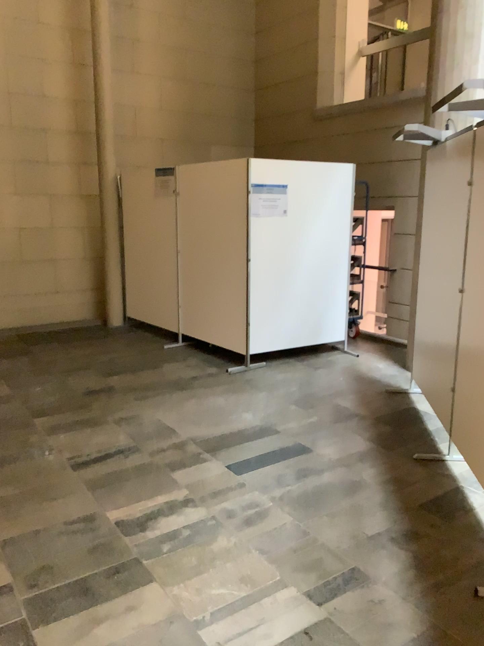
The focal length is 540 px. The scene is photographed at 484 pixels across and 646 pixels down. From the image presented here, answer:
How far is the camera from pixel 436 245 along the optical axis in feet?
11.6

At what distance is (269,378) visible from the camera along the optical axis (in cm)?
480

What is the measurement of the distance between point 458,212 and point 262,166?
2.14m

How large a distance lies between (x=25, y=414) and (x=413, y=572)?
2859 millimetres

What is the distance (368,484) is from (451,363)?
935 millimetres

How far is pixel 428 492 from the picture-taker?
2.93 meters

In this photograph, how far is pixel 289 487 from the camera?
2.97m

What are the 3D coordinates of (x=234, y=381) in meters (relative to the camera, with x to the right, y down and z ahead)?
(-0.07, 0.52, 4.70)

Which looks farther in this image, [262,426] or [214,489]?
[262,426]

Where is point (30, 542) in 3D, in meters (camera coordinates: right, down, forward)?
(-0.97, 1.01, 2.47)

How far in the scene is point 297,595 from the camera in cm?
215

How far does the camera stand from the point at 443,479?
3066mm

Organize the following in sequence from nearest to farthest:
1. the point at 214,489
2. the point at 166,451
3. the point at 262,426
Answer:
1. the point at 214,489
2. the point at 166,451
3. the point at 262,426

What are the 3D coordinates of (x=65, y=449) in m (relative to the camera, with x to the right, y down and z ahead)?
(-1.11, 0.80, 3.38)

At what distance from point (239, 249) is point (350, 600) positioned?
3.36 m

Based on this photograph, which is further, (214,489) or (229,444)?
(229,444)

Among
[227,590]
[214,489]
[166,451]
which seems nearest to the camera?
[227,590]

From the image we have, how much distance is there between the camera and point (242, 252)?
491 centimetres

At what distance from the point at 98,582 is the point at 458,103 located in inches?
106

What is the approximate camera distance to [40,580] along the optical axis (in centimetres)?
223

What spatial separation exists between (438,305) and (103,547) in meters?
2.47

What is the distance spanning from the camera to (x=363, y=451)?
3.41 m
